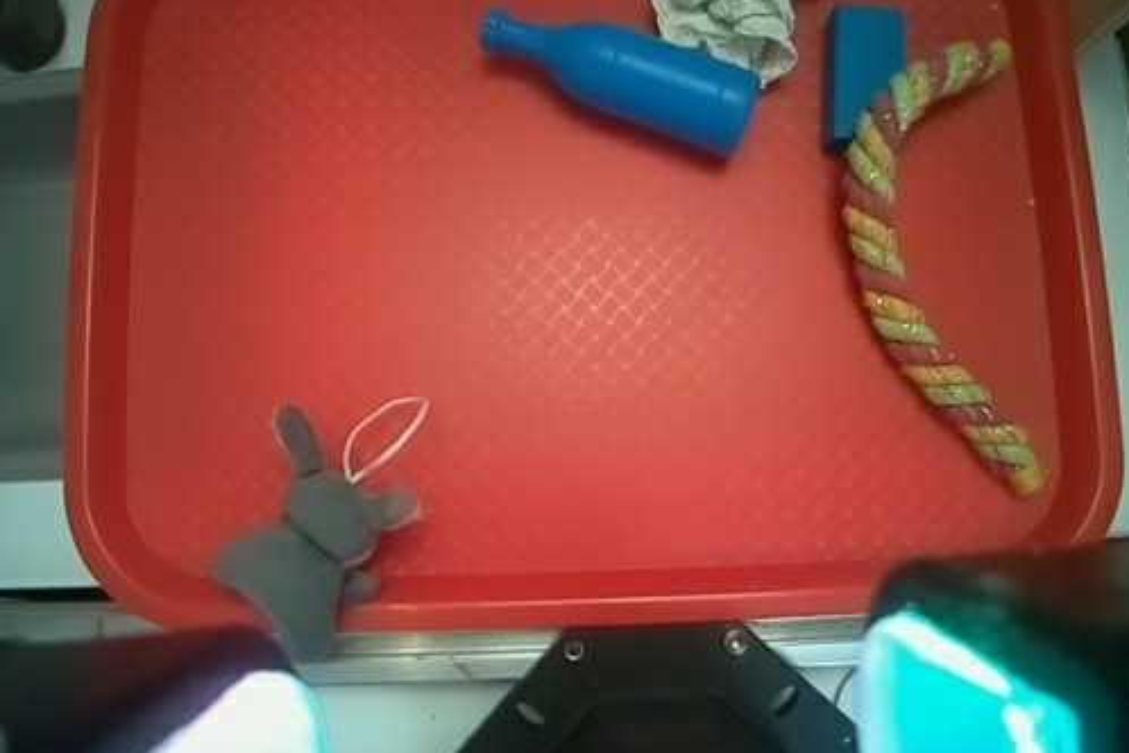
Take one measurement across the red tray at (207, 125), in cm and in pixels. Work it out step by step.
Actual span ≈ 40.0 cm
Edges: (73, 260), (1093, 248)
Span in pixels = √((1093 - 73)² + (260 - 248)²) = 1020 px
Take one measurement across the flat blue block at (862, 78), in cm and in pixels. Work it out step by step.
Actual span ≈ 2.5 cm
Edges: (826, 78), (889, 78)
Span in pixels = 889 - 826 = 63 px
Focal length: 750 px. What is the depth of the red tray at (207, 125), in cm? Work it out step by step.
Distance from the camera = focal length × actual span / span in pixels = 750 × 40.0 / 1020 = 29.4 cm
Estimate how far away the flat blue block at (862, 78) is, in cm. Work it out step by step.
Distance from the camera = focal length × actual span / span in pixels = 750 × 2.5 / 63 = 29.8 cm
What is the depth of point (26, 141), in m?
0.300
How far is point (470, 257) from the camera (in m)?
0.293
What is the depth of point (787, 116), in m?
0.297
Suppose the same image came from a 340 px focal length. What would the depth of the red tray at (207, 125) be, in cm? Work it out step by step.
Distance from the camera = focal length × actual span / span in pixels = 340 × 40.0 / 1020 = 13.3 cm
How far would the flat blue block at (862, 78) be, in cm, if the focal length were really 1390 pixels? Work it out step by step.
Distance from the camera = focal length × actual span / span in pixels = 1390 × 2.5 / 63 = 55.2 cm
